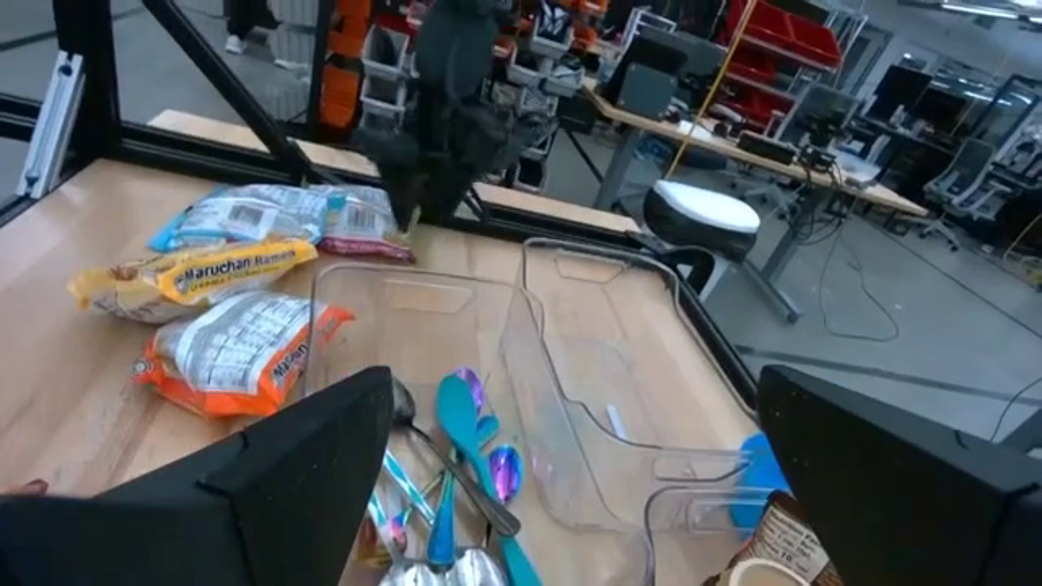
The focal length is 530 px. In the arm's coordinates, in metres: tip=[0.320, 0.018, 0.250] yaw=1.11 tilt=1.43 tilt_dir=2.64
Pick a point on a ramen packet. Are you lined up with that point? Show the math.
Ramen packet: pixel (157, 290)
Spot straight below the gripper: below the image
Offset right in the image: about -0.222 m
Offset up in the image: about 0.222 m
Image right, in the arm's axes = (cos(yaw), sin(yaw)) = (cos(1.11), sin(1.11)) = (0.445, 0.896)
Image up, in the arm's axes = (-sin(yaw), cos(yaw)) = (-0.896, 0.445)
Move = offset right * image right + offset up * image up = -0.222 * (0.445, 0.896) + 0.222 * (-0.896, 0.445) = (-0.298, -0.100) m
New position = tip + move = (0.320, 0.018) + (-0.298, -0.100) = (0.022, -0.082) m
Distance to move = sqrt((-0.298)^2 + (-0.100)^2) = 0.314 m
Lined up (within 0.02 m)? 0.314 >= 0.02, so no
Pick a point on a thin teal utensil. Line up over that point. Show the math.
Thin teal utensil: pixel (453, 407)
Spot straight below the gripper: below the image
Offset right in the image: about -0.010 m
Offset up in the image: about 0.232 m
Image right, in the arm's axes = (cos(yaw), sin(yaw)) = (cos(1.11), sin(1.11)) = (0.445, 0.896)
Image up, in the arm's axes = (-sin(yaw), cos(yaw)) = (-0.896, 0.445)
Move = offset right * image right + offset up * image up = -0.010 * (0.445, 0.896) + 0.232 * (-0.896, 0.445) = (-0.212, 0.094) m
New position = tip + move = (0.320, 0.018) + (-0.212, 0.094) = (0.108, 0.112) m
Distance to move = sqrt((-0.212)^2 + 0.094^2) = 0.232 m
Lined up already (within 0.02 m)? 0.232 >= 0.02, so no
